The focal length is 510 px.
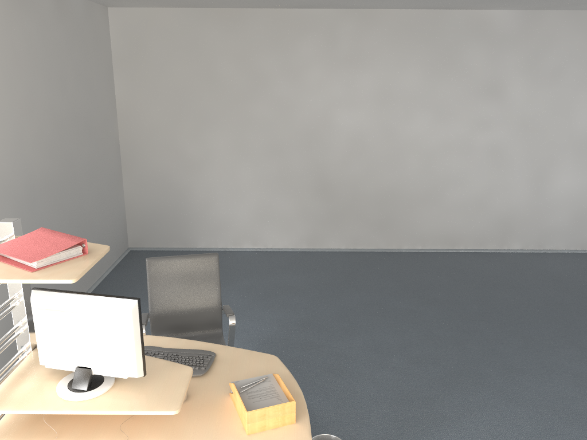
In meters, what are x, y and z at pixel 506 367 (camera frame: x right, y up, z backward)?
(1.70, -1.18, -4.06)

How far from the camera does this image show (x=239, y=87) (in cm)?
618

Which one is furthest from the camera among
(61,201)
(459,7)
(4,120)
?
(459,7)

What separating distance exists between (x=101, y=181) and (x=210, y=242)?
1617mm

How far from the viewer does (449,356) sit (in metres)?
4.22

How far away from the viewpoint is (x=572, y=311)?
5.04m

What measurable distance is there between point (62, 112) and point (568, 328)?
513cm

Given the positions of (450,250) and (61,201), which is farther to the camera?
(450,250)

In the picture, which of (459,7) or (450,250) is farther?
(450,250)

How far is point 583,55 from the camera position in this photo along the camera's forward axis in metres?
6.09

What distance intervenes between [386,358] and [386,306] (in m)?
1.00

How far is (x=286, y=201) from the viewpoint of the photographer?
259 inches

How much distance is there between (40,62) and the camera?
14.3 ft

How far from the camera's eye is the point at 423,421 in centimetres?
342

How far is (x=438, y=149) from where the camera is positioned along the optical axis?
21.0 feet

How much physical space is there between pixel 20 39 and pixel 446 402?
428cm

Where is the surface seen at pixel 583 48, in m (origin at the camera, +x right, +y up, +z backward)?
(3.46, 2.05, -6.06)

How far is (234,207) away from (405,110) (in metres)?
2.47

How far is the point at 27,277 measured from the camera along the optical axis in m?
1.97

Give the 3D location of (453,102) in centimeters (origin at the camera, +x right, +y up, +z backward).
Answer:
(197, 144, -624)

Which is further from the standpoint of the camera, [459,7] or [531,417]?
[459,7]

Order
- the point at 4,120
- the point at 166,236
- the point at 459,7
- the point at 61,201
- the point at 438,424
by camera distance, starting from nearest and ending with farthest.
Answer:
the point at 438,424
the point at 4,120
the point at 61,201
the point at 459,7
the point at 166,236

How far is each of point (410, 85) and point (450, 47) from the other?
63 centimetres
